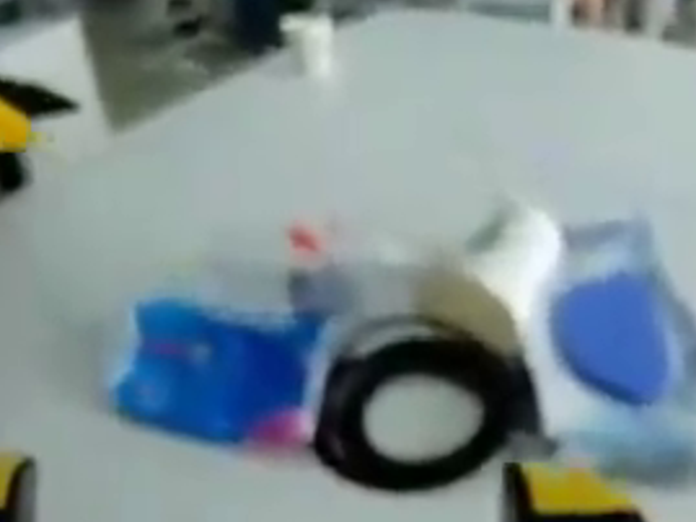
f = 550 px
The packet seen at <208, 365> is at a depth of 31.4 centimetres.
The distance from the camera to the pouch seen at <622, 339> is 31.3 centimetres.
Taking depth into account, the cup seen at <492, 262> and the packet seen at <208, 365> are 17.3 centimetres apart.
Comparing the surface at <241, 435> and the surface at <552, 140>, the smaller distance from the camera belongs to the surface at <241, 435>.
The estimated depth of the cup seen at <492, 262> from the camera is 29.7 centimetres.
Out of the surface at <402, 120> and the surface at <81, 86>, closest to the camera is the surface at <402, 120>.
